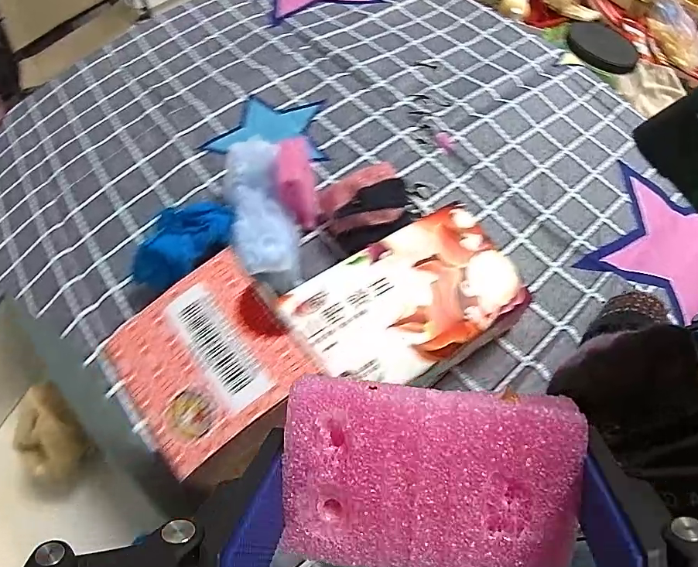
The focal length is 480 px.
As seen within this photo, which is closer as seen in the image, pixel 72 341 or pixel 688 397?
pixel 688 397

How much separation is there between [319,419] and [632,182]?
0.46m

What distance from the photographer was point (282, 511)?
0.10 meters

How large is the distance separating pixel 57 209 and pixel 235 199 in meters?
0.23

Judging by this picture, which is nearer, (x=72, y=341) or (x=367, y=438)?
(x=367, y=438)

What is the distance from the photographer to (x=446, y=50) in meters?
0.52

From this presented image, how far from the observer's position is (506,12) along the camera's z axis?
0.75 m

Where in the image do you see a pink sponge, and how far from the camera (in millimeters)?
[432,483], 98 millimeters

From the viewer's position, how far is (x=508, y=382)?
330 millimetres

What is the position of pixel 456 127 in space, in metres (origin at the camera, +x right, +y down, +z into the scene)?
(0.105, -0.160, 0.458)

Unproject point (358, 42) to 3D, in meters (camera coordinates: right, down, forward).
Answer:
(0.002, -0.294, 0.531)

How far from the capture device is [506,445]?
0.10 meters

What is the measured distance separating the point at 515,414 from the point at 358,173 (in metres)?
0.31

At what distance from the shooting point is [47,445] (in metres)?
0.28

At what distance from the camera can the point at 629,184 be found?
42.0 cm

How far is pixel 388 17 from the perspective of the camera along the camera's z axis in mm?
560

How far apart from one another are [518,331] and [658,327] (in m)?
0.23

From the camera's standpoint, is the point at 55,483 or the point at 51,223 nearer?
the point at 55,483
